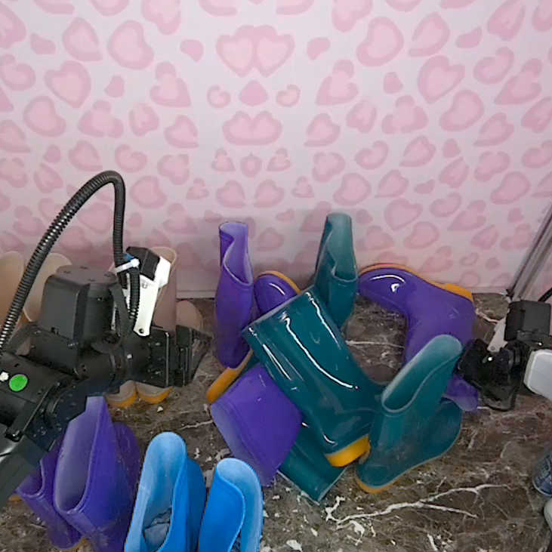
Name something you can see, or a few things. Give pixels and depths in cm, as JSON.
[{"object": "blue rain boot upright", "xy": [165, 475], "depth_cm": 76.8}, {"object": "blue rain boot lying", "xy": [235, 505], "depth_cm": 65.8}, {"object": "purple rain boot lying", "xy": [242, 299], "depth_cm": 90.7}]
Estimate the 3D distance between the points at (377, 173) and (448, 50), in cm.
22.6
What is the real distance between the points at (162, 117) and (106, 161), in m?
0.14
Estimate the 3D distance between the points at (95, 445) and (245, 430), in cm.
26.6
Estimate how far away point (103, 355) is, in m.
0.56
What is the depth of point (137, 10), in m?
0.85
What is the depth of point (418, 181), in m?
1.07
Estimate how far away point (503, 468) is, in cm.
96.7
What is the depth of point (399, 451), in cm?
93.3
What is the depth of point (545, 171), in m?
1.05
